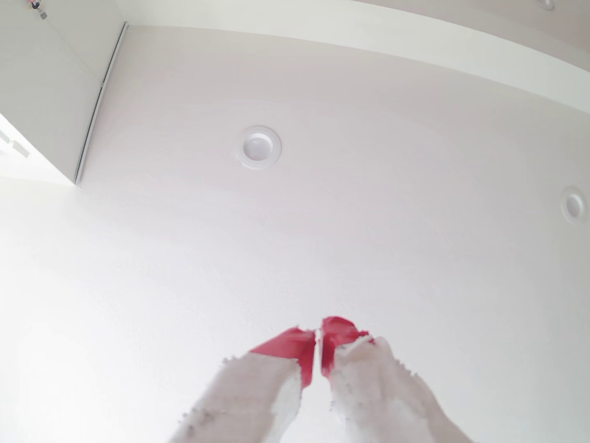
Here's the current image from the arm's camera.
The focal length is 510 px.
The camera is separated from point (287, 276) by 27.8 in.
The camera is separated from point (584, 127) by 31.4 in.
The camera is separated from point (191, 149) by 29.2 in.
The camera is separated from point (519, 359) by 27.4 in.
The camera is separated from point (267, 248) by 28.1 in.
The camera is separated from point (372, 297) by 27.7 in.
